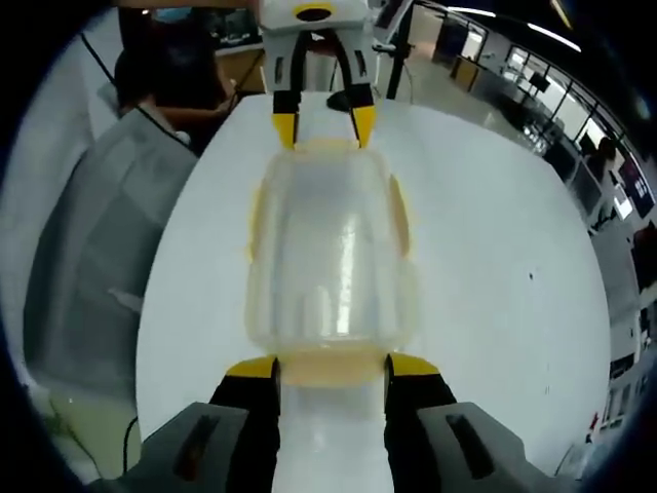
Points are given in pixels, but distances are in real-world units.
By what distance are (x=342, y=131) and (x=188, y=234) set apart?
31.9 cm

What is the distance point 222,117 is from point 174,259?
0.658 metres

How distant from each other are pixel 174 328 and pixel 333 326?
0.624ft

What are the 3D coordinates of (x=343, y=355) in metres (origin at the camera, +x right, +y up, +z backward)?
(0.006, -0.056, -0.109)

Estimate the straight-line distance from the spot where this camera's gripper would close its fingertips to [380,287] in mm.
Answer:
79

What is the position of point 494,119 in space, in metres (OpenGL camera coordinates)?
(2.717, 2.222, -2.343)

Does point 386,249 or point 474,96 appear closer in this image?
point 386,249

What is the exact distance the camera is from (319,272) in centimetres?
19.7

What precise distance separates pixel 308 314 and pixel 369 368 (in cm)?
8.4

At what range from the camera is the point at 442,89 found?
255.7 centimetres

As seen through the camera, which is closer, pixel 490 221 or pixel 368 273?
pixel 368 273

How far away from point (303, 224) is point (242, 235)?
9.2cm

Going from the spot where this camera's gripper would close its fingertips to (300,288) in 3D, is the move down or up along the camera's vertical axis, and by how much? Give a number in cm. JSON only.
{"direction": "up", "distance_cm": 2.4}

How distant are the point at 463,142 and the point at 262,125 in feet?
1.516

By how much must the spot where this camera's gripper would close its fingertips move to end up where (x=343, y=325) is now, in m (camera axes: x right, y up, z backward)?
(-0.001, -0.006, -0.048)

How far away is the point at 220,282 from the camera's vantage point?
22.6 centimetres

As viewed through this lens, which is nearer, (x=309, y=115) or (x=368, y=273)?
(x=368, y=273)

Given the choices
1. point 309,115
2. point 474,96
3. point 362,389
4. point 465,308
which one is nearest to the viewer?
point 362,389

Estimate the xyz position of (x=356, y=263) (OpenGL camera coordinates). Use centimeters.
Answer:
(2.3, -1.0, -20.0)

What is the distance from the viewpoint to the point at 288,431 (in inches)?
6.29

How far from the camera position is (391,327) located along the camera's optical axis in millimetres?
187

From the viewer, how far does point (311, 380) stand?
108mm

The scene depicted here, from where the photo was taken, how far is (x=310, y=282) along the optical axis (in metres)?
0.193

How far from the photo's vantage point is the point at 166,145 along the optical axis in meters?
0.259

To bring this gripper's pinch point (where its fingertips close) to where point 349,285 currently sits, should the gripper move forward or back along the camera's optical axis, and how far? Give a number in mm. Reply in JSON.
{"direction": "forward", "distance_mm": 64}

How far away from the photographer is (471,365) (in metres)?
0.195

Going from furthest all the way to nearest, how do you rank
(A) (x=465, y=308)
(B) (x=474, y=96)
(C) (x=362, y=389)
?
(B) (x=474, y=96), (A) (x=465, y=308), (C) (x=362, y=389)
